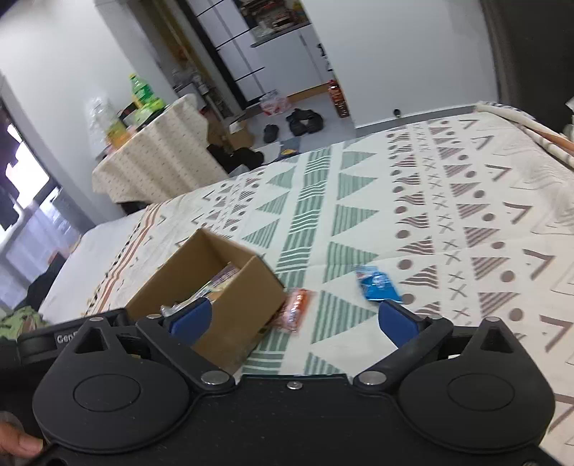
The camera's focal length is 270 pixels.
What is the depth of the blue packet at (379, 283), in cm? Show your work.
Real size ≈ 3.3 cm
Endpoints: (363, 294), (389, 278)
Size in the image = √((389 − 363)² + (294 − 278)²) = 31 px
Depth = focal length × real size / size in the image = 270 × 3.3 / 31 = 28.7 cm
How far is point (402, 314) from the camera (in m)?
0.103
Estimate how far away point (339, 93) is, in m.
1.598
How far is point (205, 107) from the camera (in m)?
1.916
